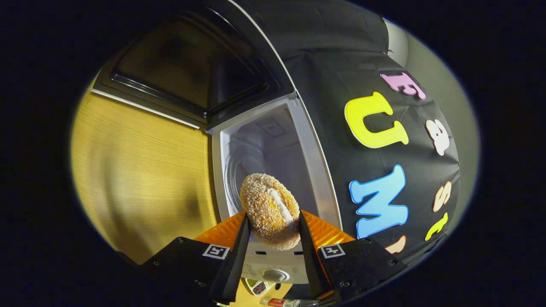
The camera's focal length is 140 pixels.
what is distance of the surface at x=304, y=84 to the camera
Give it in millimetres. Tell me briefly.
Depth: 586 mm.
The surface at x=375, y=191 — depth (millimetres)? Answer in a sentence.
I'd say 464 mm.
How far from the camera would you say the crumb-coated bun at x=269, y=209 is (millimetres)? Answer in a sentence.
It's 119 mm away.
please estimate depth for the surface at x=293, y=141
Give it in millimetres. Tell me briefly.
Looks like 464 mm.
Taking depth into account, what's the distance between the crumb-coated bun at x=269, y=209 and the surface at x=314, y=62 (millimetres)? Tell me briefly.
Around 804 mm, point to point.
